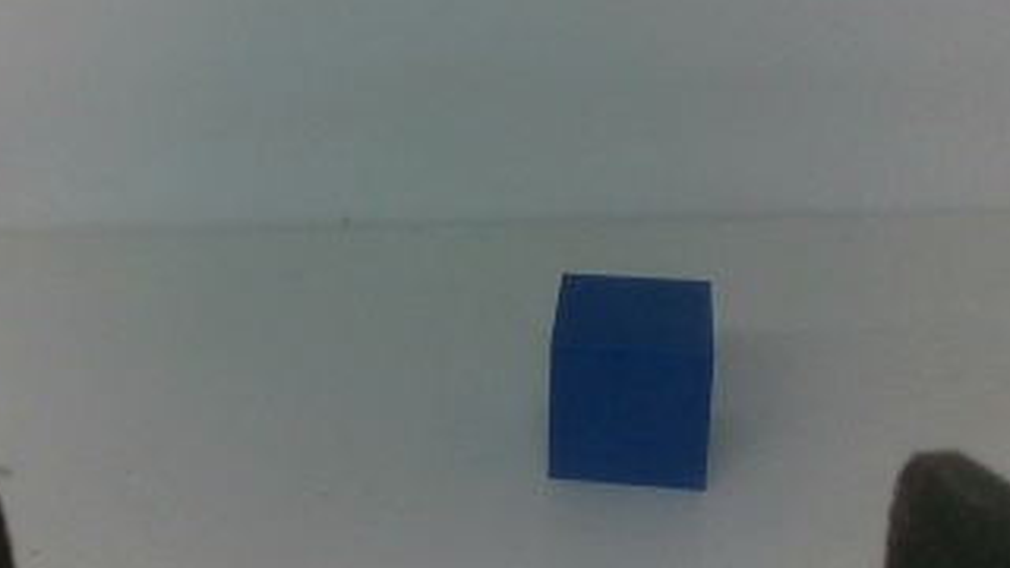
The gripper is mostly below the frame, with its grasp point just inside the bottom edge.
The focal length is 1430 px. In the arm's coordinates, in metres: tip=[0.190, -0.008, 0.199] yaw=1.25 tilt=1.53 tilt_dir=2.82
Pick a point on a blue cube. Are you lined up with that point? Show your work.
Blue cube: at (626, 380)
Where the gripper would land if lowered straight down: below the image
Gap right in the image ≈ 0.065 m
Gap up in the image ≈ 0.290 m
Image right, in the arm's axes = (cos(yaw), sin(yaw)) = (cos(1.25), sin(1.25)) = (0.315, 0.949)
Image up, in the arm's axes = (-sin(yaw), cos(yaw)) = (-0.949, 0.315)
Move = gap right * image right + gap up * image up = 0.065 * (0.315, 0.949) + 0.290 * (-0.949, 0.315) = (-0.255, 0.153) m
Target = tip + move = (0.190, -0.008) + (-0.255, 0.153) = (-0.065, 0.145) m
Distance to move = sqrt((-0.255)^2 + 0.153^2) = 0.297 m
Lined up (within 0.02 m)? 0.297 >= 0.02, so no
